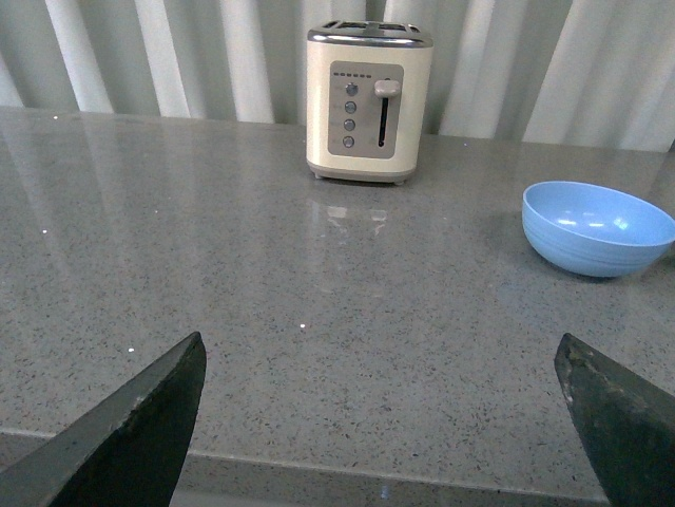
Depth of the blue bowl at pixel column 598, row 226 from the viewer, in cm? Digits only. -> 44.3
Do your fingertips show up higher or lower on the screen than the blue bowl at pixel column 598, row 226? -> lower
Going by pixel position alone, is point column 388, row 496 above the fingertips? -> no
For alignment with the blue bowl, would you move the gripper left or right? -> right
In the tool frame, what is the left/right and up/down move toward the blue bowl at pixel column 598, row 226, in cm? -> right 26.9, down 12.1
